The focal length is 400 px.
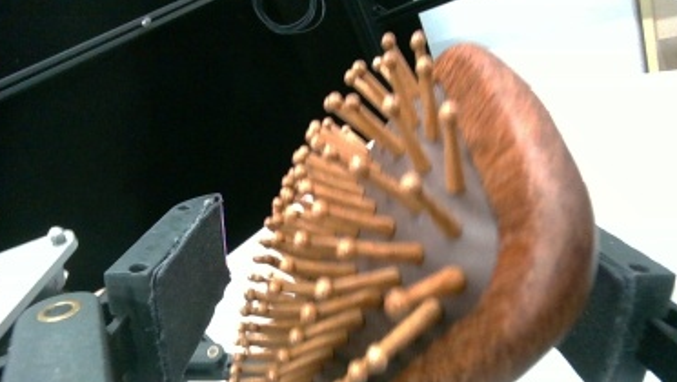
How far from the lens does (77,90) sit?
108.4 cm

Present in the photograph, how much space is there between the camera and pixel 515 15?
136.6 cm

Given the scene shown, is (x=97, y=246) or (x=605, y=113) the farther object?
(x=97, y=246)

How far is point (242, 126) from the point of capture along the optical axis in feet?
4.535

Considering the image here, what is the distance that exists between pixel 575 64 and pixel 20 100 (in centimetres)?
166.6

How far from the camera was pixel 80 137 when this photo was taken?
1.109 meters

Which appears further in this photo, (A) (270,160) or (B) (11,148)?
(A) (270,160)

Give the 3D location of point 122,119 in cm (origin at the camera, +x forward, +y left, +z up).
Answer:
(116.0, 64.4, 21.5)

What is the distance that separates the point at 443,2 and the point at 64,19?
107.6cm

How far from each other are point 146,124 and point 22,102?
0.307m

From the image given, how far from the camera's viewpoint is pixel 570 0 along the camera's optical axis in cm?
123.3

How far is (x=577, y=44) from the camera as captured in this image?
1.285 m

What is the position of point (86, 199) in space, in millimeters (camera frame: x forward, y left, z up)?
(1143, 745, -24)

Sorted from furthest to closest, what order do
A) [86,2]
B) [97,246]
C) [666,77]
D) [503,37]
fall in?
[503,37], [97,246], [86,2], [666,77]

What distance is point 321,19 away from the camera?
146.5 centimetres

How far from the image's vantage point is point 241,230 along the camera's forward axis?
1413 mm

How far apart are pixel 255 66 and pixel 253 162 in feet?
1.116

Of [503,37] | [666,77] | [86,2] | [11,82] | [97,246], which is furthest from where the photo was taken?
[503,37]

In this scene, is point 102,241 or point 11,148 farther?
point 102,241

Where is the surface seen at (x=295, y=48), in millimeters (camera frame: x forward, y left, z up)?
(1456, 158, 527)

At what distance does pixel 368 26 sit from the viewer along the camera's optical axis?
56.60 inches

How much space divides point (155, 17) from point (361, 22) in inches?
27.64

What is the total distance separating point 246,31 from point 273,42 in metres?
0.105
